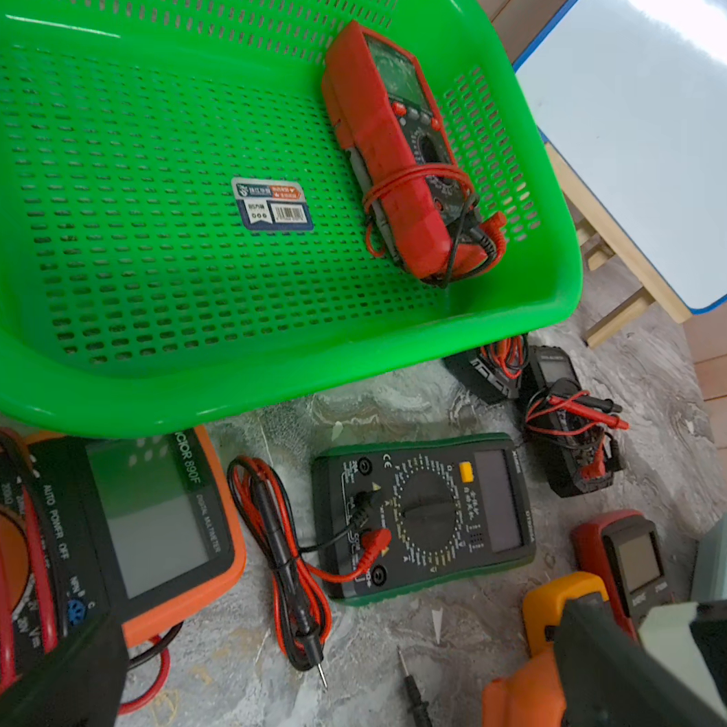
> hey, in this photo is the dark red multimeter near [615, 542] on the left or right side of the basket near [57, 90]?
right
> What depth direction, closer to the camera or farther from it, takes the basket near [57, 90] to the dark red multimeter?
farther
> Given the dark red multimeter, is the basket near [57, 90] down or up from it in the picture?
up
